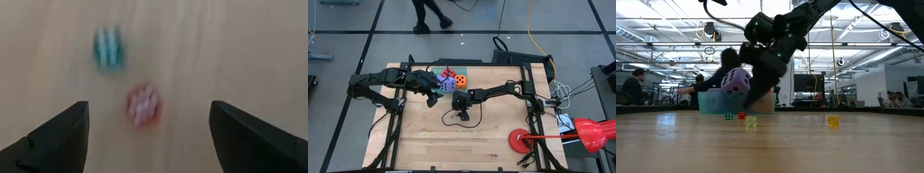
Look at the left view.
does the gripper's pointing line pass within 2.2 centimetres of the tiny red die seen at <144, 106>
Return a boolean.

True

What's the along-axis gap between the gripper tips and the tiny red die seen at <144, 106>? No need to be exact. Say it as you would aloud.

Three centimetres.

